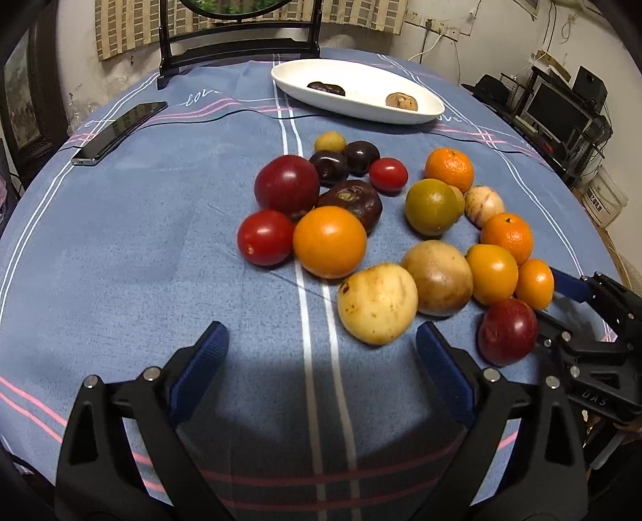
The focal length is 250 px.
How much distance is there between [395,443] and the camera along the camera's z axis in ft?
0.280

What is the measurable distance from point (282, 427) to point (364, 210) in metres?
0.125

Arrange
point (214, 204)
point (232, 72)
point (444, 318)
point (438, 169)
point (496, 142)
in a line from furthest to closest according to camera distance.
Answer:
point (232, 72)
point (496, 142)
point (438, 169)
point (214, 204)
point (444, 318)

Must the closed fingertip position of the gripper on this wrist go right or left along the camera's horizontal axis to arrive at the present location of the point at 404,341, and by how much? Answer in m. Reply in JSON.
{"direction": "right", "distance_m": 0.045}

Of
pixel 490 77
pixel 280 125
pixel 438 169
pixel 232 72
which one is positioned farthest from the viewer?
pixel 490 77

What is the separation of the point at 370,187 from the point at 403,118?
5.79 inches

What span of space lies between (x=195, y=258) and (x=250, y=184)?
72 mm

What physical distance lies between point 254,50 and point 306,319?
1.888ft

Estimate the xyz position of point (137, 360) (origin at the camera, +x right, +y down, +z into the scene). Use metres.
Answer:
(-0.096, 0.055, 0.093)

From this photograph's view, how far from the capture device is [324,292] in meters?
0.132

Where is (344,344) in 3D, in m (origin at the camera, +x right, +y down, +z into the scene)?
(0.012, 0.045, 0.117)

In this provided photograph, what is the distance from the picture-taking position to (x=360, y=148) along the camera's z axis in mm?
187

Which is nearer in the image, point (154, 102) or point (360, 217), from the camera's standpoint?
point (360, 217)

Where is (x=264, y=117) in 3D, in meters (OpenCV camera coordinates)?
(-0.062, -0.150, 0.237)

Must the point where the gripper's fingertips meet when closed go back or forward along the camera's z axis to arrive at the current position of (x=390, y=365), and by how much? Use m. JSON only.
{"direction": "back", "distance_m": 0.019}

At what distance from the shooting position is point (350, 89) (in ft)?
1.062

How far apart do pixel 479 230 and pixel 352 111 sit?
0.577 ft

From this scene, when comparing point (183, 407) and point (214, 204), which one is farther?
point (214, 204)

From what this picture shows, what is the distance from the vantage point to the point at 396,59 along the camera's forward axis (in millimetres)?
542

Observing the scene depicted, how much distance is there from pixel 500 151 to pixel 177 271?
428mm

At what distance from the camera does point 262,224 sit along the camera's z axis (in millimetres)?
122

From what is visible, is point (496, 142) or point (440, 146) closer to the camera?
point (440, 146)

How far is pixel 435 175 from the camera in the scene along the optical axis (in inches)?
7.29

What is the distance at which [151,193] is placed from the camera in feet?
0.529

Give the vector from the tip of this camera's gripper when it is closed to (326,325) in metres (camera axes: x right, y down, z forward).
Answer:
(0.003, 0.001, -0.009)

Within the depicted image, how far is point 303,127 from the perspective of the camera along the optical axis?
0.235 meters

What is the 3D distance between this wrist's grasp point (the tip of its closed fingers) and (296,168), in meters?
0.086
